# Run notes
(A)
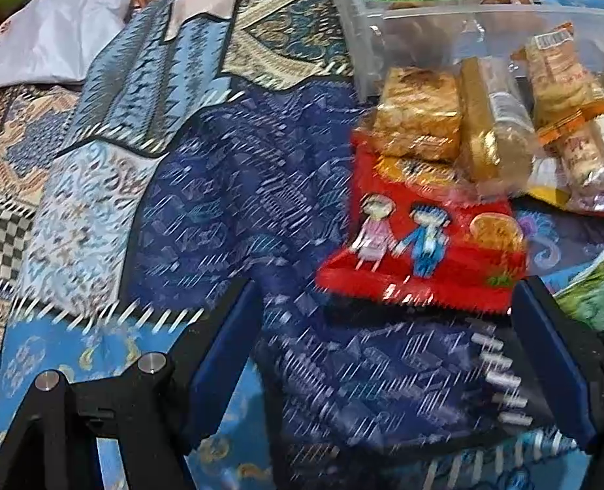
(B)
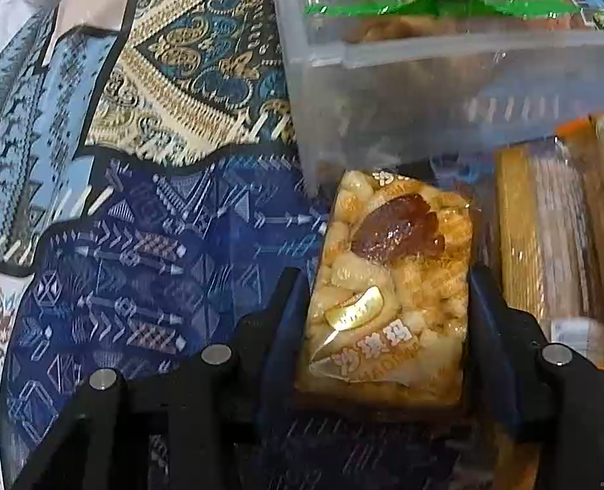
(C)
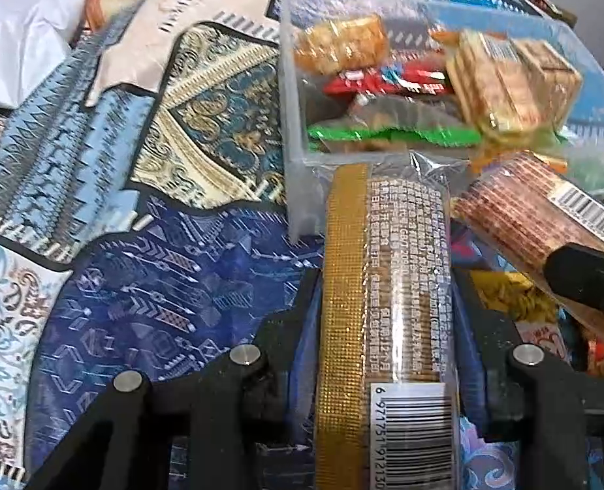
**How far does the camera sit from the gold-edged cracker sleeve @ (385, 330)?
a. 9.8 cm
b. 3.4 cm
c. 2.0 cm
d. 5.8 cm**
a. 9.8 cm

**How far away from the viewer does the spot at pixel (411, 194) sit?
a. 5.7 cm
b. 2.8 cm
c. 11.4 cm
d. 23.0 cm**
c. 11.4 cm

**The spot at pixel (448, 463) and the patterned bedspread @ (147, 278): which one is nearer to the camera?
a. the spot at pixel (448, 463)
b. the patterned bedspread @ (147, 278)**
a. the spot at pixel (448, 463)

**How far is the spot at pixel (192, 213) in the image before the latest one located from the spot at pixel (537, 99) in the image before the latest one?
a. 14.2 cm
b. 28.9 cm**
a. 14.2 cm

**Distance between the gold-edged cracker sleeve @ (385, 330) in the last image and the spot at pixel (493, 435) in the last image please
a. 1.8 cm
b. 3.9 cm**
b. 3.9 cm

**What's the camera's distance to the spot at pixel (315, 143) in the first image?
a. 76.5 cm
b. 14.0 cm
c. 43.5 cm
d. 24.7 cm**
d. 24.7 cm

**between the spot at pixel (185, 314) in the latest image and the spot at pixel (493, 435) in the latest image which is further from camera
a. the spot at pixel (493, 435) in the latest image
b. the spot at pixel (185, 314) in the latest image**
b. the spot at pixel (185, 314) in the latest image

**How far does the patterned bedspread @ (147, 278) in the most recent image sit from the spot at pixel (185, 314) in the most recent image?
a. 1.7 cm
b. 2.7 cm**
b. 2.7 cm

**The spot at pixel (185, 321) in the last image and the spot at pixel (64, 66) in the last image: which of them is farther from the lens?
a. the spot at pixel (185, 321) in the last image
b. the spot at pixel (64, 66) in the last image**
b. the spot at pixel (64, 66) in the last image

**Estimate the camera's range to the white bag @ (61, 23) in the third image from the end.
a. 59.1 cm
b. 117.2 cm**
a. 59.1 cm

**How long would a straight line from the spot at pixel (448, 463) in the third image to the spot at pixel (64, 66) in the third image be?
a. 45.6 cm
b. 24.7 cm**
a. 45.6 cm

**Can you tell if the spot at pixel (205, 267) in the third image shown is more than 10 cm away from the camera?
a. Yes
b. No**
a. Yes

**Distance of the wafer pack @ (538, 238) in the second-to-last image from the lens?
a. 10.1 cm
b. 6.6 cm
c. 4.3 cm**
a. 10.1 cm

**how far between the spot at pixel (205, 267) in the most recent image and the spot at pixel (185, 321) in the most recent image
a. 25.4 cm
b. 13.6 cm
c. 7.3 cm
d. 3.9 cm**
d. 3.9 cm

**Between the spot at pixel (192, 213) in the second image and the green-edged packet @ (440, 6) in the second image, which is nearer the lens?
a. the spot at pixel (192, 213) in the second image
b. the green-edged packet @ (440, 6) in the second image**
b. the green-edged packet @ (440, 6) in the second image

